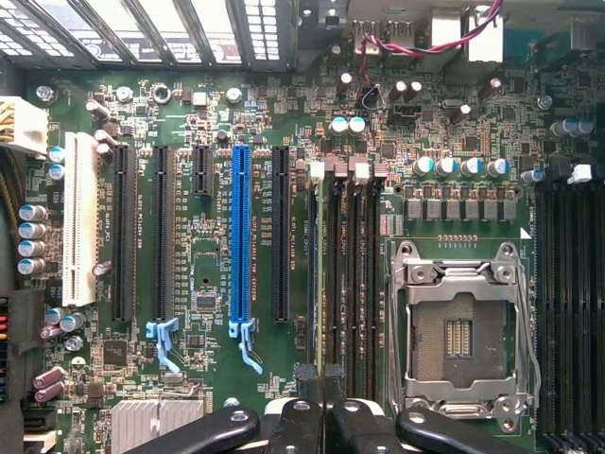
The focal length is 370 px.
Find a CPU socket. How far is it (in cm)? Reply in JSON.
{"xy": [458, 330], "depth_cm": 20.0}
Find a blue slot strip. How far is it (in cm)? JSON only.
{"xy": [241, 236], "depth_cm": 19.3}
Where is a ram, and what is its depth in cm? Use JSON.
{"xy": [319, 285], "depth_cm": 19.5}
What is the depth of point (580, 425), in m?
0.20
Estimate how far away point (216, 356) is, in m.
0.20
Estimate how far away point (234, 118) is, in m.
0.20
